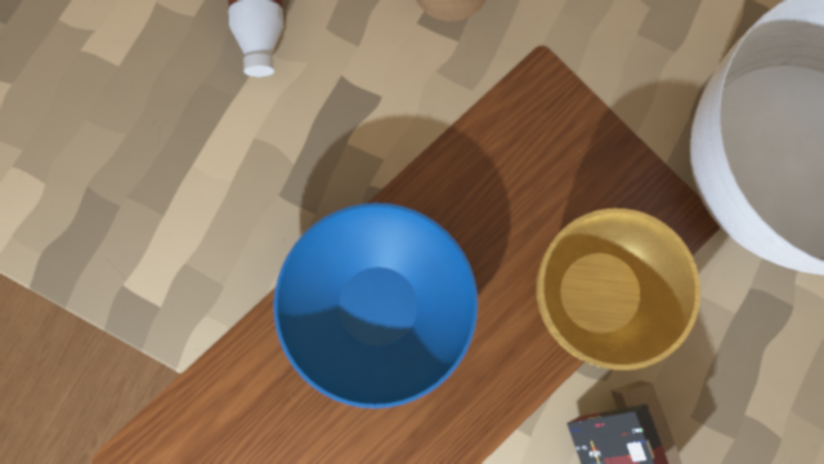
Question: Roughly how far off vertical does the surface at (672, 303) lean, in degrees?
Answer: 22°

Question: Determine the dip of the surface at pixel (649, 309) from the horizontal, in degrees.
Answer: 50°

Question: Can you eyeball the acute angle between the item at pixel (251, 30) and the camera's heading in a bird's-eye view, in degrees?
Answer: 3°

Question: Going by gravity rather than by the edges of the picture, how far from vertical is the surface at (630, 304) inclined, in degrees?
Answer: 89°

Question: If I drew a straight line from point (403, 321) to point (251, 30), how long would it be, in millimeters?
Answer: 329 mm

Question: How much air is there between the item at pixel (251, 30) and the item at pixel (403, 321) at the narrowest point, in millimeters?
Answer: 168 mm

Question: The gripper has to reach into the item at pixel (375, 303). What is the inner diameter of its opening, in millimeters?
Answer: 185 mm

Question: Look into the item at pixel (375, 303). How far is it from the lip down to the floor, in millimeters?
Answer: 49 mm

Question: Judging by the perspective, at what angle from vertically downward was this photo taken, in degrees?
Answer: 8°

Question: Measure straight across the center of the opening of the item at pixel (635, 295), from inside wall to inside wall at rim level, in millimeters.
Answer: 139 mm

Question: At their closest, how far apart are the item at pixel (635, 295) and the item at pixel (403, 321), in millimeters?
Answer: 56 mm

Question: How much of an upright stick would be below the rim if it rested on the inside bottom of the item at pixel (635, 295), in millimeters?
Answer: 72 mm

